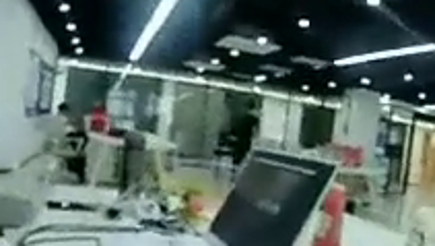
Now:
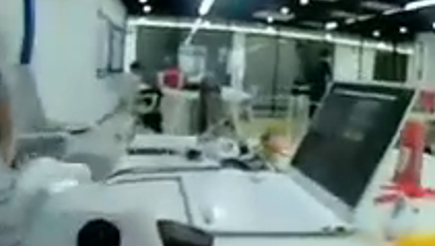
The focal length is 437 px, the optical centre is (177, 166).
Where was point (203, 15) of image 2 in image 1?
[133, 61]
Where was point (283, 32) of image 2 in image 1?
[213, 81]
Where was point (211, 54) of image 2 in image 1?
[139, 100]
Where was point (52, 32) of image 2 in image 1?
out of view
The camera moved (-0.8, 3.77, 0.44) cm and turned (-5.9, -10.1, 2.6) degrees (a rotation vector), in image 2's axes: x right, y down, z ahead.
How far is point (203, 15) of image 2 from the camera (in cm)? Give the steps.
In image 1: (133, 61)
Lens distortion: too large to triangulate
Estimated depth ~ 583.0 cm
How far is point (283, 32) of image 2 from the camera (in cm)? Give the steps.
In image 1: (213, 81)
Lens distortion: too large to triangulate
Estimated depth ~ 549.9 cm
